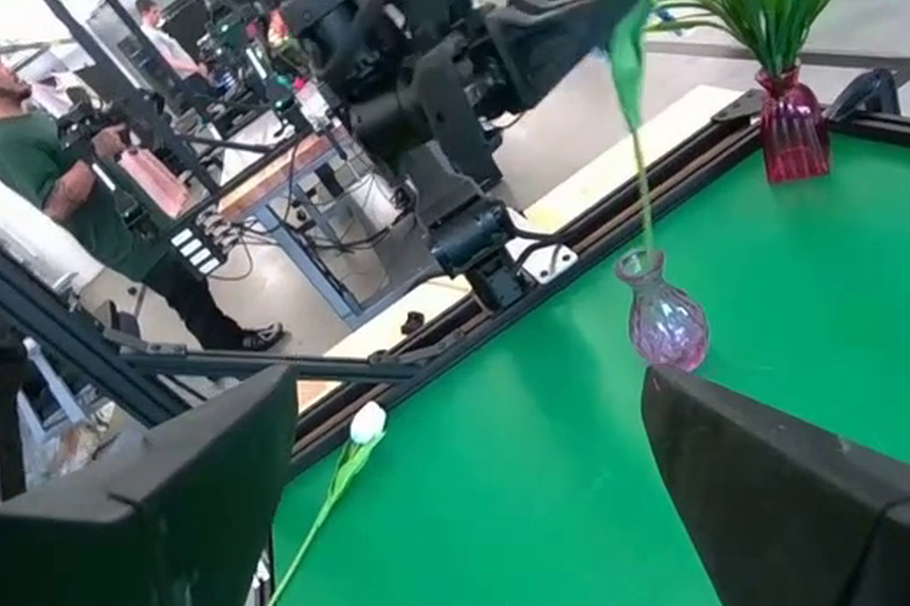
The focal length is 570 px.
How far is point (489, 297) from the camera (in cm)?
63.4
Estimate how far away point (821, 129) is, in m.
0.540
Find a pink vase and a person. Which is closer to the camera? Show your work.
Pink vase: pixel (791, 123), depth ≈ 53.4 cm
Person: pixel (44, 150), depth ≈ 185.4 cm
Compare the depths: 53.4 < 185.4
Closer to the camera: pink vase
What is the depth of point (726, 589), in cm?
8.2
